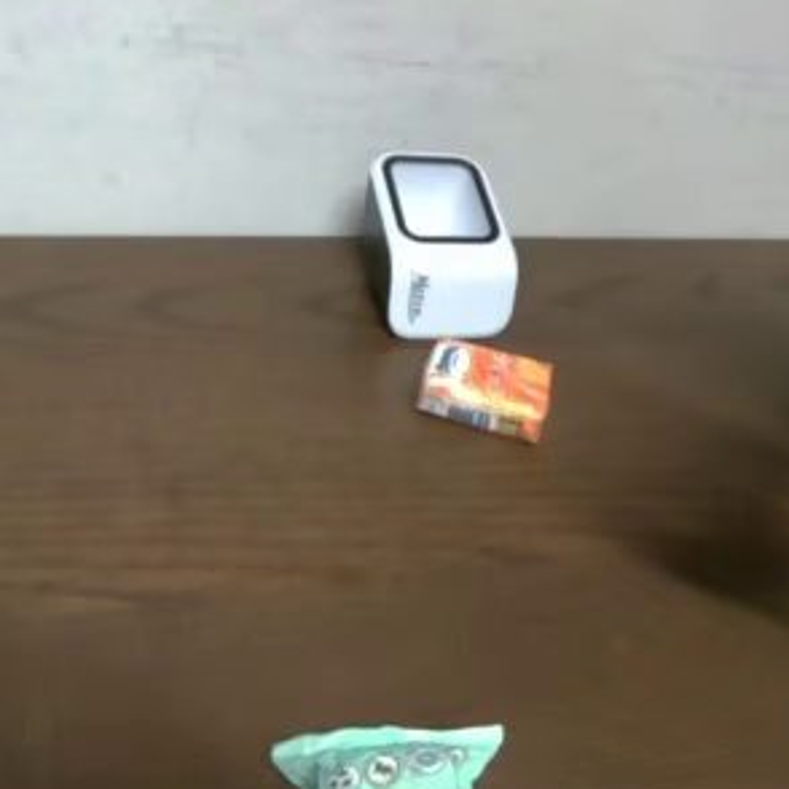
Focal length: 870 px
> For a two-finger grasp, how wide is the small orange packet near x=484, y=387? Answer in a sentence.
The estimated width of the small orange packet near x=484, y=387 is 2.9 inches.
